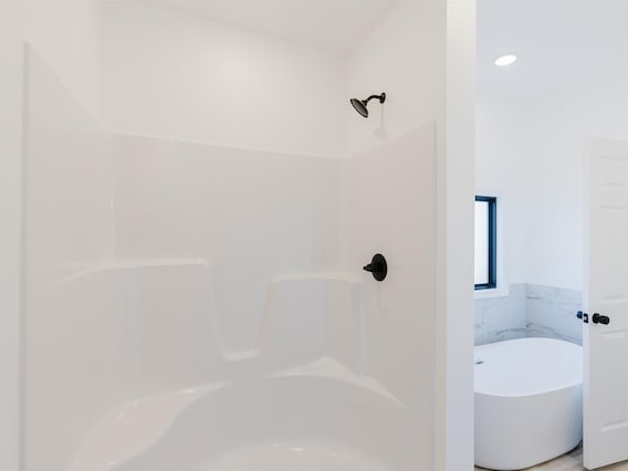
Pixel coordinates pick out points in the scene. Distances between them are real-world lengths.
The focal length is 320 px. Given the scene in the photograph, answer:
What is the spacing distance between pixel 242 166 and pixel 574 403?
8.51 feet

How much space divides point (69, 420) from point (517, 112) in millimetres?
3891

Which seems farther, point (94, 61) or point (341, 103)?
point (341, 103)

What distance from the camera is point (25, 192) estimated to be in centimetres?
78

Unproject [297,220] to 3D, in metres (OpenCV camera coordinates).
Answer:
(-0.09, -0.09, 1.93)

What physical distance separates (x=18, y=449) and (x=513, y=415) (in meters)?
2.23

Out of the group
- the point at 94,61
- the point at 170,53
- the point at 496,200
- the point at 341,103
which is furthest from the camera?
the point at 496,200

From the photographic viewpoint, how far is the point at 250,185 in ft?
5.98

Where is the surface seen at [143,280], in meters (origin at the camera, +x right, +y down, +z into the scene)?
(-0.83, 0.22, 1.58)

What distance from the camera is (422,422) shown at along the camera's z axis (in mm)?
1270

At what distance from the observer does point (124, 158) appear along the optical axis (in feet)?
5.22

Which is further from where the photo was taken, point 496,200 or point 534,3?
point 496,200

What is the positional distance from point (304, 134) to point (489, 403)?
198cm

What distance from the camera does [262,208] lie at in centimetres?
185

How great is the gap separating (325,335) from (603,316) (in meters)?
1.72

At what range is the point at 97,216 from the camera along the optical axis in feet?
4.49

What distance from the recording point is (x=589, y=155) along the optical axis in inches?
75.8

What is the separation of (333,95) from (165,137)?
1046 millimetres

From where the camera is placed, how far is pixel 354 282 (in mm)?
1804

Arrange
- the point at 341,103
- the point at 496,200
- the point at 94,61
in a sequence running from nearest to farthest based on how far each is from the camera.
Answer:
the point at 94,61
the point at 341,103
the point at 496,200

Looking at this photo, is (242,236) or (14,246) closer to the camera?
(14,246)

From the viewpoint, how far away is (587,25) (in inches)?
77.3

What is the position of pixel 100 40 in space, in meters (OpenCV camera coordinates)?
(-1.00, -0.92, 1.53)
